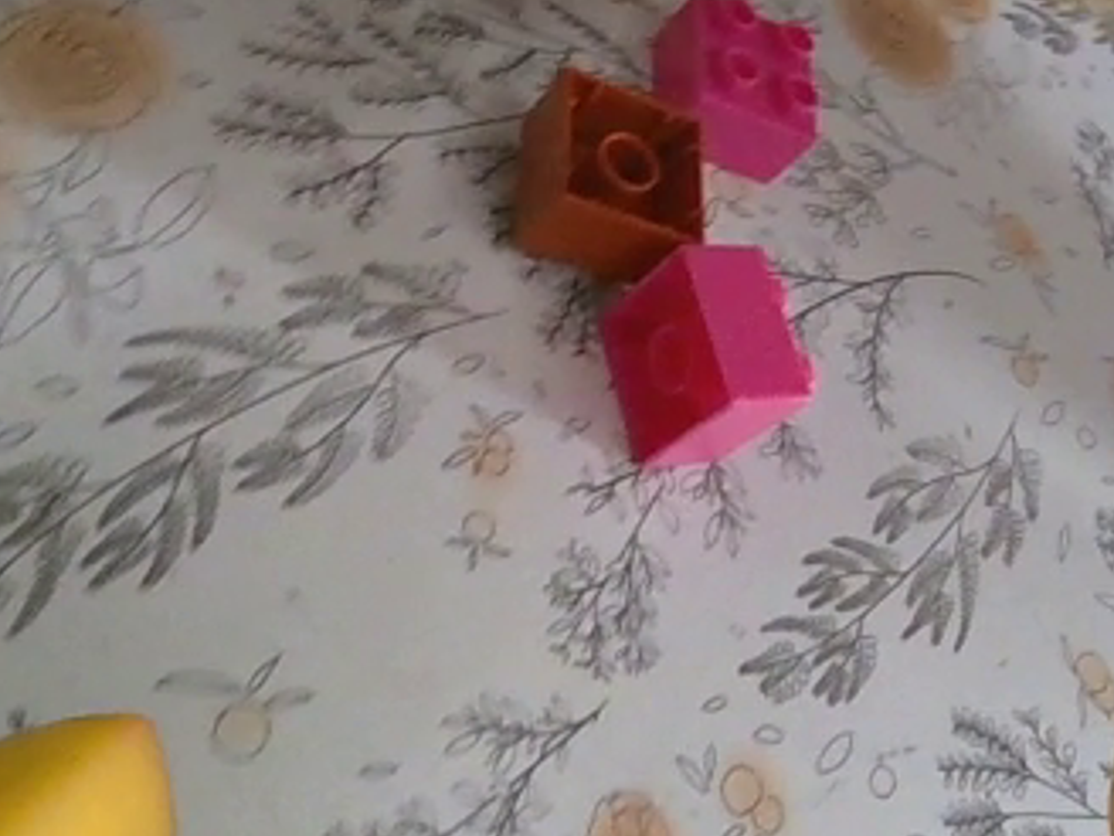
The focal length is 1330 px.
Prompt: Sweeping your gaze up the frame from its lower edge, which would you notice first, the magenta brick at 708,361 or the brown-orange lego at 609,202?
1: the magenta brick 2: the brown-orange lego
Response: 1

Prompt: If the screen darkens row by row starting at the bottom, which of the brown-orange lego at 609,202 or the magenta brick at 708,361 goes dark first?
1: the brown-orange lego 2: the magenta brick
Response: 2

